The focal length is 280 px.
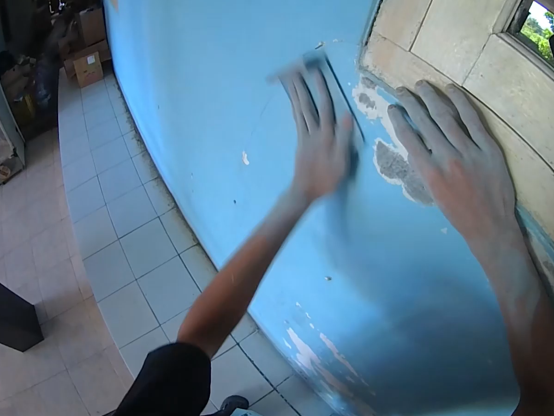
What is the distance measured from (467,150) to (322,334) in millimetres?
682

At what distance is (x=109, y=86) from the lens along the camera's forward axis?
96.95 inches

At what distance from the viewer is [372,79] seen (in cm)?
26.5

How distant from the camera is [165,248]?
63.37 inches

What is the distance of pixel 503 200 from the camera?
181 mm

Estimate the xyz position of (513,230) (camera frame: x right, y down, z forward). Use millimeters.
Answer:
(198, 23, 179)

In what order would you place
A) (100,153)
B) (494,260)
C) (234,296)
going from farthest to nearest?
(100,153) > (234,296) > (494,260)

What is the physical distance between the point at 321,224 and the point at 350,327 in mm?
267

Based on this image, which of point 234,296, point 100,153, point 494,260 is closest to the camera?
point 494,260

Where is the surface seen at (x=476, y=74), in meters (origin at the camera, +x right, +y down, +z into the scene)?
(0.162, -0.110, 0.171)

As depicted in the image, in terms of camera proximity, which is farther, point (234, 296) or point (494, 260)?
point (234, 296)

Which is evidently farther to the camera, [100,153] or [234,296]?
[100,153]

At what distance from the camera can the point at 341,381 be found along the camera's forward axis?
2.720 ft

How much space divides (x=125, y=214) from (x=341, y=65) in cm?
178.9

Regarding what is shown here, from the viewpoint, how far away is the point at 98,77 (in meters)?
2.445

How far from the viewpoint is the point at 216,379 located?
1207 millimetres

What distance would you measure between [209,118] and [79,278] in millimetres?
1989

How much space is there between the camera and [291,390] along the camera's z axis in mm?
1233

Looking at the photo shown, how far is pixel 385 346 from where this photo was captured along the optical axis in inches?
19.07

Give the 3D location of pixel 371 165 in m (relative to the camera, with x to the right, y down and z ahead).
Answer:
(0.113, -0.051, 0.322)

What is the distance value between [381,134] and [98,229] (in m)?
1.875

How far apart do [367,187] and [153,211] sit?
1.681 metres
